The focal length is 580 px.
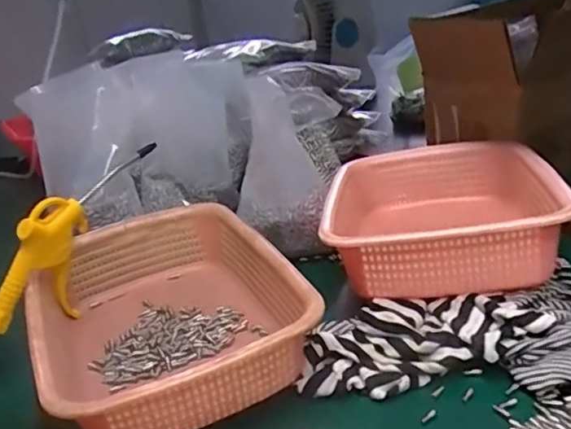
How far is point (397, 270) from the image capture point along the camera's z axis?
19.48 inches

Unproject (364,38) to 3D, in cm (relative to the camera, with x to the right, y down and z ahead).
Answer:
(17.2, -38.3, 127.5)

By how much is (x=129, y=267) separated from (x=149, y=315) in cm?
7.4

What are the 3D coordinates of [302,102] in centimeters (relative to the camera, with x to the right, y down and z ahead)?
(2.5, -16.4, 85.8)

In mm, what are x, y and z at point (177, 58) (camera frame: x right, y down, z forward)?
(-174, -253, 940)

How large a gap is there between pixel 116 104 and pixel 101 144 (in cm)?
12.1

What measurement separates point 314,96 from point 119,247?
15.39 inches

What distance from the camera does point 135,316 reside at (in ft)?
1.987

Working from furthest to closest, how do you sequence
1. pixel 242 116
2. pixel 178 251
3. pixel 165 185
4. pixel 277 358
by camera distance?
pixel 242 116 > pixel 165 185 > pixel 178 251 > pixel 277 358

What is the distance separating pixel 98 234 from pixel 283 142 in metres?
0.229

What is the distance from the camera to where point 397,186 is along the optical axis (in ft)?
2.356

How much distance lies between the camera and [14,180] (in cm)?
125.6

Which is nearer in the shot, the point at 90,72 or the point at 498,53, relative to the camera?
the point at 498,53

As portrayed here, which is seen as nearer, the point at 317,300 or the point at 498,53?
the point at 317,300

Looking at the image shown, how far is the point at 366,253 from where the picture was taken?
1.612 ft

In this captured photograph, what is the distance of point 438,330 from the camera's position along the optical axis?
1.537 ft

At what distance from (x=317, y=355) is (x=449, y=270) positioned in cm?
13.1

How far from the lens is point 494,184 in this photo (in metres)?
0.697

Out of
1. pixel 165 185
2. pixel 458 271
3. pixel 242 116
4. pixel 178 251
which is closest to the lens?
pixel 458 271

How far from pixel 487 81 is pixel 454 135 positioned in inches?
4.62

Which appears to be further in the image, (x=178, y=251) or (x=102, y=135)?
(x=102, y=135)

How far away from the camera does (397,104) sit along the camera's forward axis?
1.120 meters

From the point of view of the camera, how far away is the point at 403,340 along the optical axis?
47.0 cm
